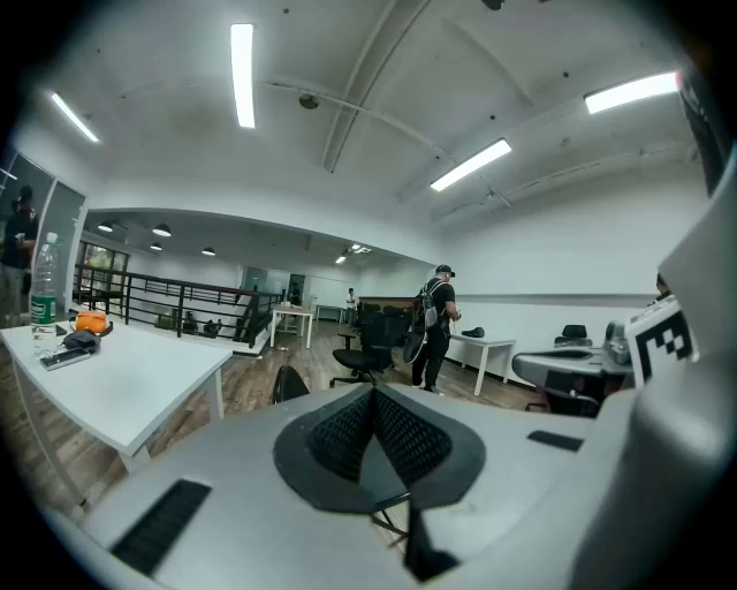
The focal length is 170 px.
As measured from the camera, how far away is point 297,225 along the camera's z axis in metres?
2.786

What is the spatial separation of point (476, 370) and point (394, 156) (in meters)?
4.284

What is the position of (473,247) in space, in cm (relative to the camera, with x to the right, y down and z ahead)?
(216.9, -105.5, 330.1)

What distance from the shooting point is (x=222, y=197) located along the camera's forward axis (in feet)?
7.391

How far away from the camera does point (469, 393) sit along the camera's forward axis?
209.3cm

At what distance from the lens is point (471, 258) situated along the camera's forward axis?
10.971 feet

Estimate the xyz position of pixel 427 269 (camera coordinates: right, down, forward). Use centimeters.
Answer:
(147.1, -72.6, 437.2)

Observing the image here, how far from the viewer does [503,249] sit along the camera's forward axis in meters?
2.716

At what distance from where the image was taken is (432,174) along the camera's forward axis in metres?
2.663

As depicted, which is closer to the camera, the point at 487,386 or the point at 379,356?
the point at 379,356

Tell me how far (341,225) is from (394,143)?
1670 millimetres

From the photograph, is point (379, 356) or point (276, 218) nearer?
point (379, 356)

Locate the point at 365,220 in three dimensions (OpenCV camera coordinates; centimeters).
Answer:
(-11.0, -151.6, 328.7)

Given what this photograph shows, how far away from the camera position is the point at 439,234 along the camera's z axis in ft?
13.243

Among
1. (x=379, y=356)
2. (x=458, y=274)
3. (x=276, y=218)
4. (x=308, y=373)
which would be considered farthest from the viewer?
(x=458, y=274)

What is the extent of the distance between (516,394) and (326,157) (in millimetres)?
5075

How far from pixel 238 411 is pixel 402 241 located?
377.6 centimetres

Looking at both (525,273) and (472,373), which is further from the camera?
(472,373)

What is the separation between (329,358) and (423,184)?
3.673 meters

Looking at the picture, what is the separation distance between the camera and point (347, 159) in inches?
105.12

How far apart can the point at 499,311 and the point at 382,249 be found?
99.58 inches

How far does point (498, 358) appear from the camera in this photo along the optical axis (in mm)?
2633

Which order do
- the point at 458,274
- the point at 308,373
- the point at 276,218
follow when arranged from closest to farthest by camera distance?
the point at 308,373
the point at 276,218
the point at 458,274
